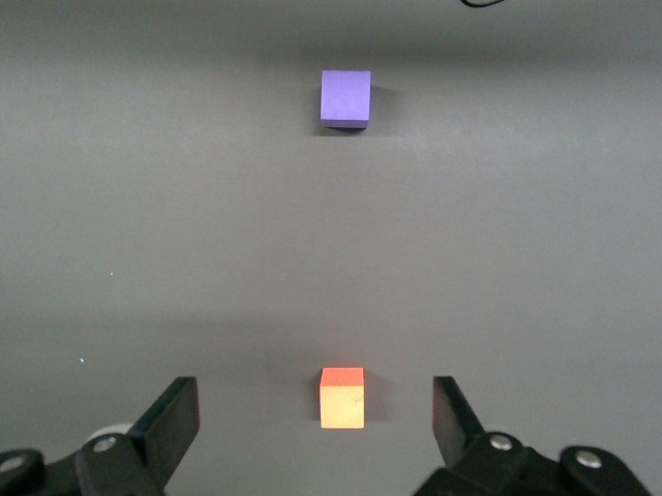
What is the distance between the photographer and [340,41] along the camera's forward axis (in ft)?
1.80

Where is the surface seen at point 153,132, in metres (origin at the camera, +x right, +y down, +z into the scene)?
(-0.261, -0.170, 0.577)

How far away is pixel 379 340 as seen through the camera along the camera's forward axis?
59.9 centimetres

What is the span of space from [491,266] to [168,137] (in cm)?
50.4

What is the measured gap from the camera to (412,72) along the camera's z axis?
550 mm

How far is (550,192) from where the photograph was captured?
56.0cm

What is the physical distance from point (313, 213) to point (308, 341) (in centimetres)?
19.3

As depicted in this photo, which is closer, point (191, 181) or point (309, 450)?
point (191, 181)

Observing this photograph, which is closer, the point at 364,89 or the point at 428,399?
the point at 364,89

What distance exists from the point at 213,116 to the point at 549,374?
622 mm

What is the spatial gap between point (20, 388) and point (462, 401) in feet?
2.51

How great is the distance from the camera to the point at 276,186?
0.58 m

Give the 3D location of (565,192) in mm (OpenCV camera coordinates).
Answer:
(326, -80, 559)

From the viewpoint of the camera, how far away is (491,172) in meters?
0.56

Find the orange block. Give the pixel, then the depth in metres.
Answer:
[342,396], 0.554 metres

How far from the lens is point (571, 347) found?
0.59m

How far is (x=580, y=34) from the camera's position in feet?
1.75

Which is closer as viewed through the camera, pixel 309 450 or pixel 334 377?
pixel 334 377
